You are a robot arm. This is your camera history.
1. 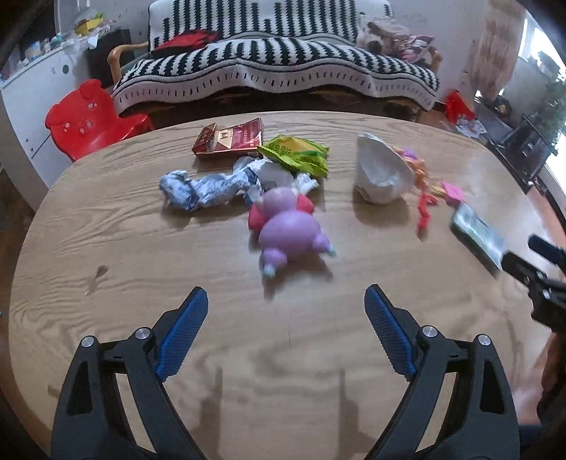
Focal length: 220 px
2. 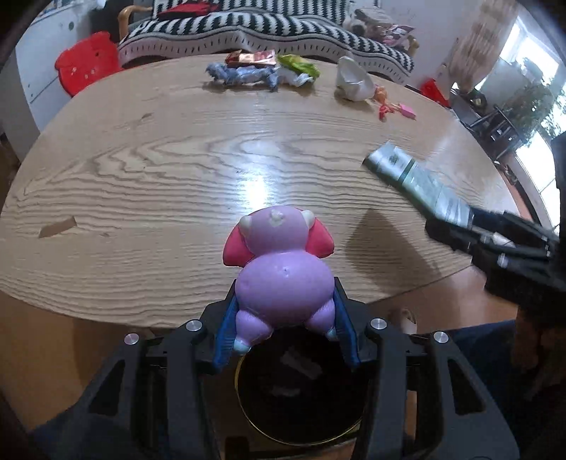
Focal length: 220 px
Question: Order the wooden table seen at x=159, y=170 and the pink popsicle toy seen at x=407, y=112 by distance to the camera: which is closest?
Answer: wooden table

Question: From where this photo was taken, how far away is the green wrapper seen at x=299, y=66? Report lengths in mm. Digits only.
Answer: 282

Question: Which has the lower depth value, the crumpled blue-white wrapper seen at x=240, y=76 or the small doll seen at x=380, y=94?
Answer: crumpled blue-white wrapper

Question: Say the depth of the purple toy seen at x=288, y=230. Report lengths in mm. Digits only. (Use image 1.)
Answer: 172

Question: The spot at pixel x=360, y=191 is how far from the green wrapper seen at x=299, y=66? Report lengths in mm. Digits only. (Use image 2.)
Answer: 244

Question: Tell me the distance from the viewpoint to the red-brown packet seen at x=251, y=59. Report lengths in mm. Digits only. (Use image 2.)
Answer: 309

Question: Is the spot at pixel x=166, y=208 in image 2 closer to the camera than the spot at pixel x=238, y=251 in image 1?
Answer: yes

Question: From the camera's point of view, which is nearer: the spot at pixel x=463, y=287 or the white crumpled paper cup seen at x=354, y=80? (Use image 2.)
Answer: white crumpled paper cup seen at x=354, y=80

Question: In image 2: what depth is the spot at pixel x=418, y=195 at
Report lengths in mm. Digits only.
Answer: 130

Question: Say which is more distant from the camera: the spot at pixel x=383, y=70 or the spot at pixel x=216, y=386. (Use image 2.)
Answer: spot at pixel x=383, y=70

